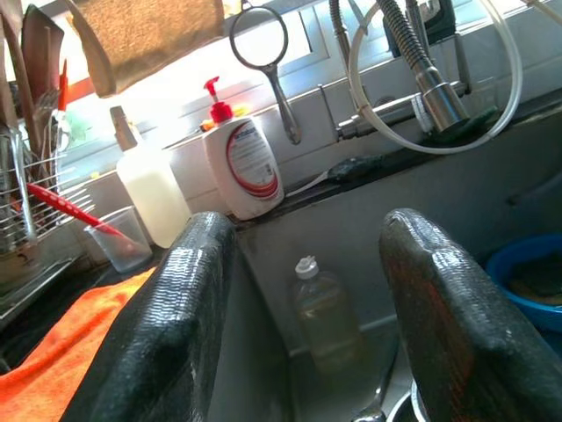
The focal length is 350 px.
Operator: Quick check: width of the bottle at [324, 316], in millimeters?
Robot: around 71 mm
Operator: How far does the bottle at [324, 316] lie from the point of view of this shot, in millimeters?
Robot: around 459 mm
